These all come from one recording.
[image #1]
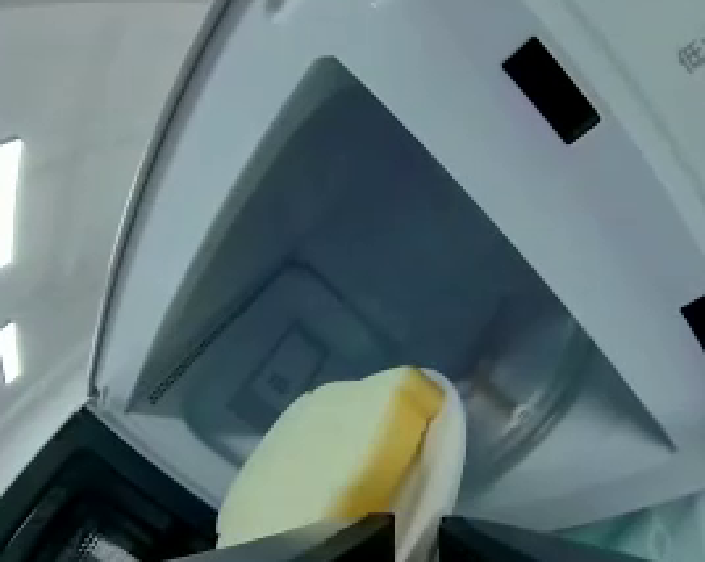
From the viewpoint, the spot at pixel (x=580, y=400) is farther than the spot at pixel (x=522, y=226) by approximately 7.3 cm.
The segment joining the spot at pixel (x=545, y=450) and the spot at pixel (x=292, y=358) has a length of 29.0 cm.
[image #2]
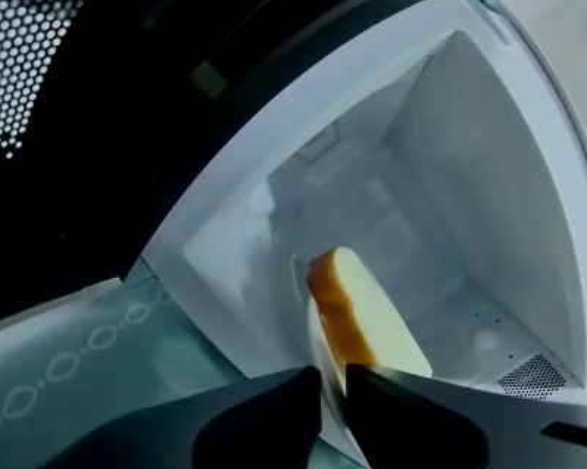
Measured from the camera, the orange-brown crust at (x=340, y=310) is 11.1 cm away.
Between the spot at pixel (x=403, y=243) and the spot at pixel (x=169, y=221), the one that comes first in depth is the spot at pixel (x=169, y=221).
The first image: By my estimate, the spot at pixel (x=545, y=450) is 16.6 cm from the camera.
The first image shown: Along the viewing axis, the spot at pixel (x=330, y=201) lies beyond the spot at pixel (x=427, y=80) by 30.5 cm.
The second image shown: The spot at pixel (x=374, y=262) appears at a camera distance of 35.0 cm.
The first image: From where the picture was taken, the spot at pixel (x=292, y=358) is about 41.2 cm away.
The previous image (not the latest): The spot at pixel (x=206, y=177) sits 12.4 cm from the camera.
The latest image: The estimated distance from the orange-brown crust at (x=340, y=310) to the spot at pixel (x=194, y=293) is 8.2 cm.
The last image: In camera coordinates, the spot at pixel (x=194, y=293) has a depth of 12.1 cm.
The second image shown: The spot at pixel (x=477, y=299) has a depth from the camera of 25.3 cm.
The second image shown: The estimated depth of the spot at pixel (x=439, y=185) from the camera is 24.8 cm.
